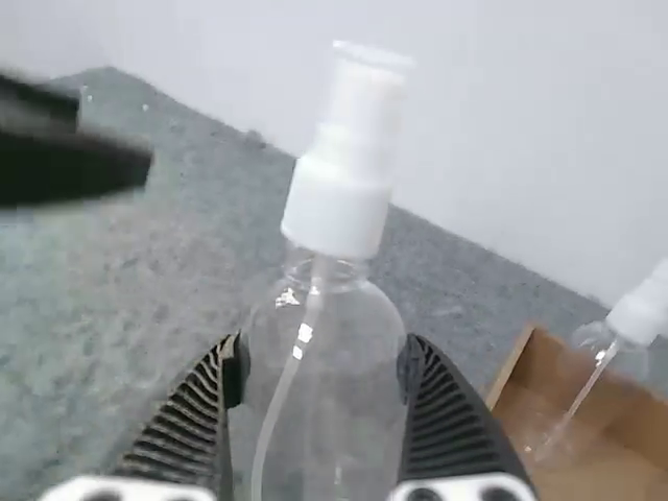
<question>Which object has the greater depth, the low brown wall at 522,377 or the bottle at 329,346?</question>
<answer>The low brown wall</answer>
